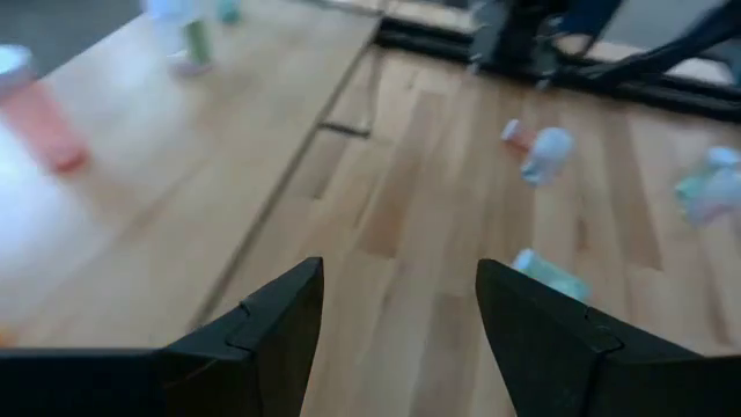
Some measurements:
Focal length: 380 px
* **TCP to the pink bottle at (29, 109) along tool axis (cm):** 9.3
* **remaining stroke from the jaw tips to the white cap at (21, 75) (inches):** 3.4
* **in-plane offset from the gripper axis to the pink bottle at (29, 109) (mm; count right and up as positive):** [-180, 40]
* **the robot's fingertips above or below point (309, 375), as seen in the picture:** above
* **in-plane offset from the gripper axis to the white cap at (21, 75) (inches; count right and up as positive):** [-6.9, 2.2]
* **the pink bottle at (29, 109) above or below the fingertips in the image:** above
